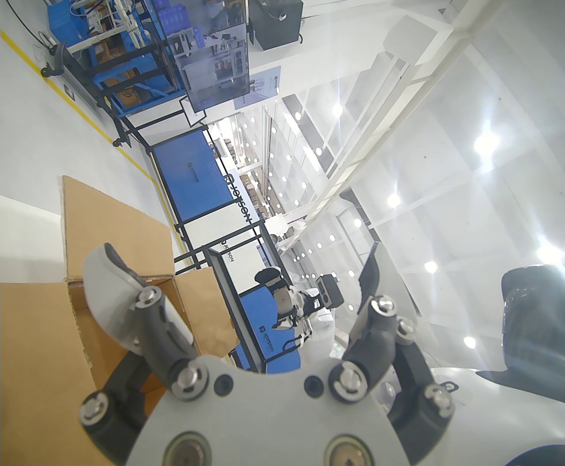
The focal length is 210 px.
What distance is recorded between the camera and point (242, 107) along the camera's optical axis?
354.9cm

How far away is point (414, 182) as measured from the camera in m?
4.435

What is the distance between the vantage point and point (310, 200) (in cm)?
659.6

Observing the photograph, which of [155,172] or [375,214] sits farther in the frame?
[375,214]

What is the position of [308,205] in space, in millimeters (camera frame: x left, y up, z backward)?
(-1212, 979, -6696)

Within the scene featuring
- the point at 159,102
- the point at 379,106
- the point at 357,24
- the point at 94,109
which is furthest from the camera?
the point at 379,106

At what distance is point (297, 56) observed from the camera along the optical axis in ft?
10.206

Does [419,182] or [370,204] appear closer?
[419,182]

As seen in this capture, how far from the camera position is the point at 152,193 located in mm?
2871

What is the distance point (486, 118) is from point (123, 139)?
551.4cm

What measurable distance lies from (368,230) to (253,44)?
196.57 inches

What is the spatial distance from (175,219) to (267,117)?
3.777 m

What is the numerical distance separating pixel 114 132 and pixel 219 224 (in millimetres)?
1718

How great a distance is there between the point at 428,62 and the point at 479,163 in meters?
2.015

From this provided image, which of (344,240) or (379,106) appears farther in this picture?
(344,240)

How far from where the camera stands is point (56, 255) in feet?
1.256

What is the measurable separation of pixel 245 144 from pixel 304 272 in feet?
15.026

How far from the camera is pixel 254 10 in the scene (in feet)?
7.747

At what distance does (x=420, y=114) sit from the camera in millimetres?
4054

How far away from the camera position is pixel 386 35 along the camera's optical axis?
11.184 feet

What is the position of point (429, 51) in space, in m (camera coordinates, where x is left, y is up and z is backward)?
(-2.625, 3.040, -3.164)

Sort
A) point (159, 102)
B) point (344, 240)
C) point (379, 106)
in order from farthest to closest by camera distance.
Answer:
1. point (344, 240)
2. point (379, 106)
3. point (159, 102)

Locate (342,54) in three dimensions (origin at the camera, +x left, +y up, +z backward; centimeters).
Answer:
(-123.5, 310.6, -344.1)
